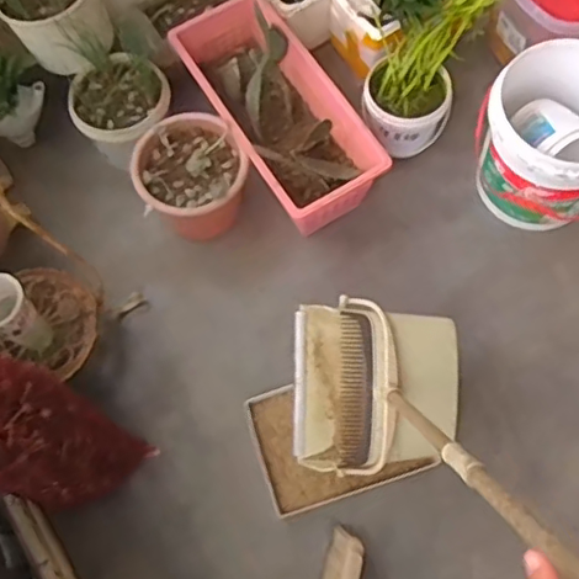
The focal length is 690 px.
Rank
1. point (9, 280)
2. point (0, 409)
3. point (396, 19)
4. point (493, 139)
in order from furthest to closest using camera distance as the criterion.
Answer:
point (396, 19) → point (493, 139) → point (9, 280) → point (0, 409)

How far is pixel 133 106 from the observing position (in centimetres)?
133.6

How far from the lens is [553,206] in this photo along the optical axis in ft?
4.028

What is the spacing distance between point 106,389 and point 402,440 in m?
0.535

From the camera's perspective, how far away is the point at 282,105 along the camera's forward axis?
1.352m

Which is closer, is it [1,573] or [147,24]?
[1,573]

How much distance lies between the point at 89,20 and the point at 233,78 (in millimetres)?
282

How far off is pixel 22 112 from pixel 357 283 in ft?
2.344

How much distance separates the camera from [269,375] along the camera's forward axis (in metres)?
1.255

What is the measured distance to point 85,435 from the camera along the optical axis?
3.493 feet

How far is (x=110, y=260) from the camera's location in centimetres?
140.0

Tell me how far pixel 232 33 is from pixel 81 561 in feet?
3.389

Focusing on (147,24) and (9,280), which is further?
(147,24)

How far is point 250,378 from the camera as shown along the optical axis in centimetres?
124.9

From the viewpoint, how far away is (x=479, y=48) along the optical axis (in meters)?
1.386

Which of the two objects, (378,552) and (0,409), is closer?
(0,409)

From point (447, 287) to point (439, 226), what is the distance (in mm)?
147

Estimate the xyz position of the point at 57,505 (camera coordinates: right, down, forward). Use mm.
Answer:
(-360, 335, 1067)

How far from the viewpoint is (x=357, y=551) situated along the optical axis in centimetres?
106.2

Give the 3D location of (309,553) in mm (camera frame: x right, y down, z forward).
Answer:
(34, 436, 1129)

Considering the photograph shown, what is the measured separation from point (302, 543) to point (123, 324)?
0.514 m

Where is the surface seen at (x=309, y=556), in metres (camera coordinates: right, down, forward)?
(0.034, 0.440, 1.128)

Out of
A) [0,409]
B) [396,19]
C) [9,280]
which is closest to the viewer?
[0,409]
